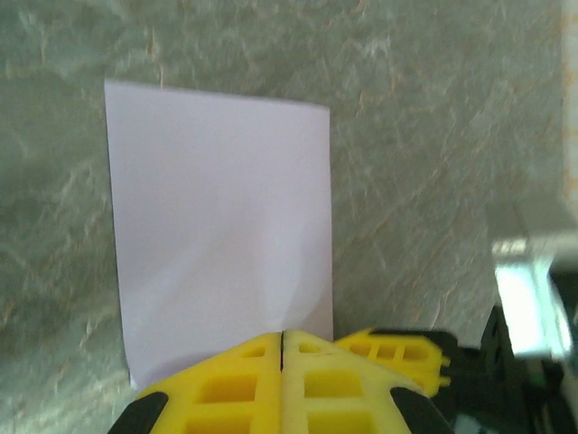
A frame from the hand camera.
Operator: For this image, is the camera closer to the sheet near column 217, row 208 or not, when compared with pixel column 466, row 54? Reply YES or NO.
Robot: YES
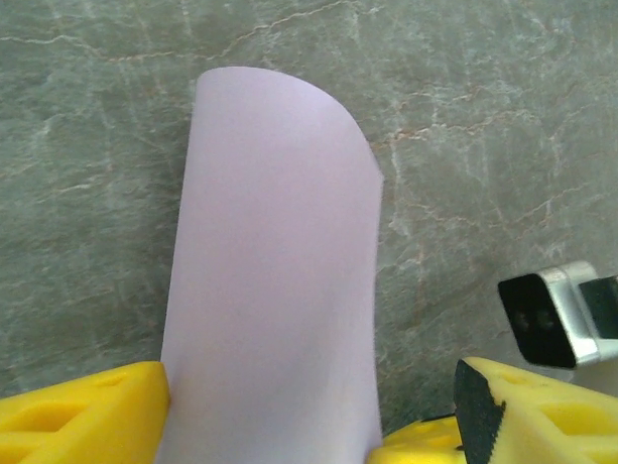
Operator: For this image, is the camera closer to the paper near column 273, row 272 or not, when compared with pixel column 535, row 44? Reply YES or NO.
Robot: YES
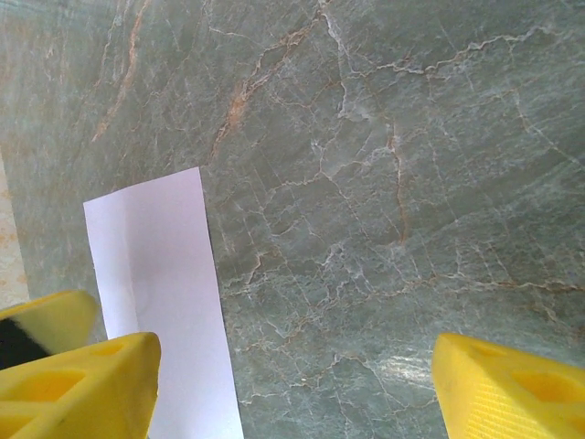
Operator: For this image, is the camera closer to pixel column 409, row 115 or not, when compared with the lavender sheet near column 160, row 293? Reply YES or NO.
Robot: YES
